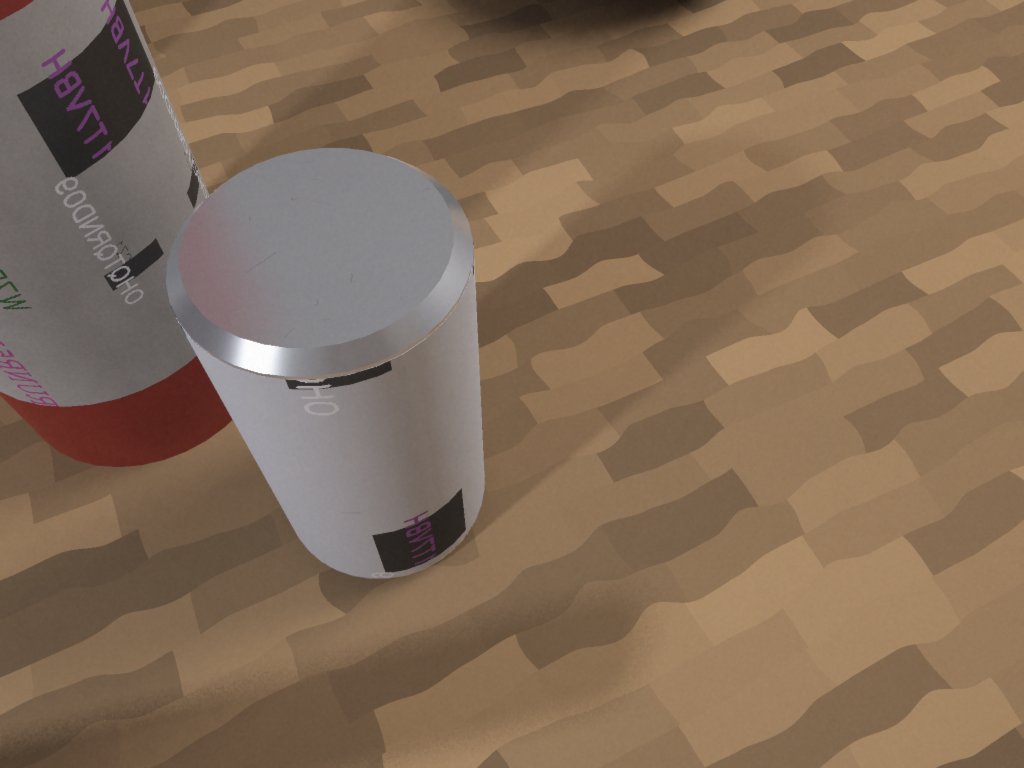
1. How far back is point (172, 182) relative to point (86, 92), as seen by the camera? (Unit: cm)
3.8 cm
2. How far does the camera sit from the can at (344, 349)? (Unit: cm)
15.4 cm
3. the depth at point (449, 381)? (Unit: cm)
18.1 cm
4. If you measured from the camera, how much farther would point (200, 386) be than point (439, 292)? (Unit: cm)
9.9 cm
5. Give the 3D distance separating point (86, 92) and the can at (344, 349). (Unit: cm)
9.0 cm
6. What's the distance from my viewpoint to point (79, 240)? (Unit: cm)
19.7 cm
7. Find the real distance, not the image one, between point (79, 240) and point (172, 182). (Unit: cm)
3.1 cm
